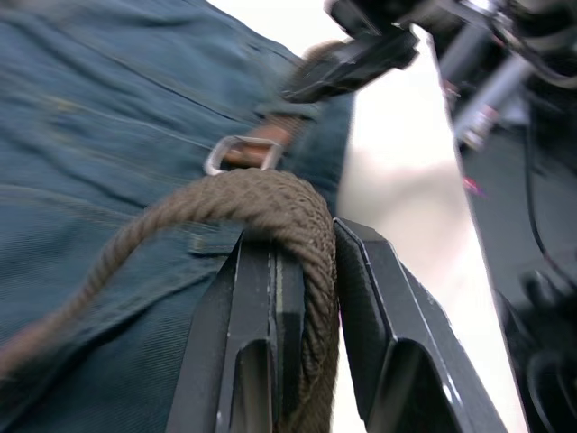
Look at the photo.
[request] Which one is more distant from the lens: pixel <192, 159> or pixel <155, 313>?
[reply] Pixel <192, 159>.
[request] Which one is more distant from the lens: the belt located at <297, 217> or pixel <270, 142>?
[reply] Pixel <270, 142>.
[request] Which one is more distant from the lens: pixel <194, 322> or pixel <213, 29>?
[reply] Pixel <213, 29>.
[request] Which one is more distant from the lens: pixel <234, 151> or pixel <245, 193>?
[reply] Pixel <234, 151>.
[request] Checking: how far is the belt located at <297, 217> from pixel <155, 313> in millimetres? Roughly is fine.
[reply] 134 millimetres.
